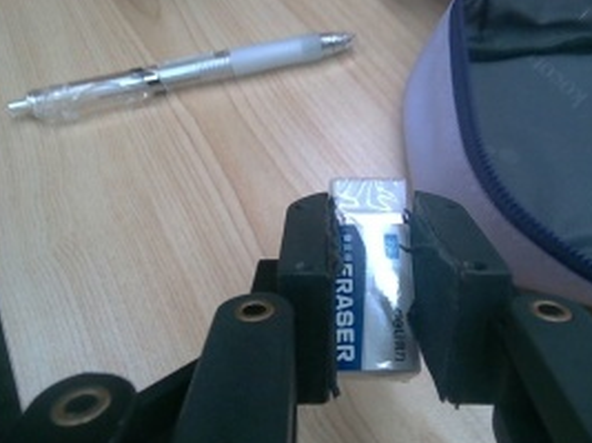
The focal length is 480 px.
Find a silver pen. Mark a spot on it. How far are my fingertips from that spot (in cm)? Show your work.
Where the fingertips would meet: at (367, 233), depth ≈ 11.2 cm
Silver pen: at (65, 100), depth ≈ 19.7 cm
Ahead = object depth − fingertip depth = 19.7 − 11.2 = 8.5 cm
Right of the fingertips ≈ -11.7 cm
Down from the fingertips ≈ -5.0 cm
Straight-line distance = √(ahead² + right² + down²) = √(8.5² + (-11.7)² + (-5.0)²) = 15.3 cm
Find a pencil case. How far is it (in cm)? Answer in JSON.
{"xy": [586, 89], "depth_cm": 18.1}
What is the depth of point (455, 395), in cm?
7.8
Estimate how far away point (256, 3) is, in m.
0.231
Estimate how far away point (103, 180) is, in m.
0.184
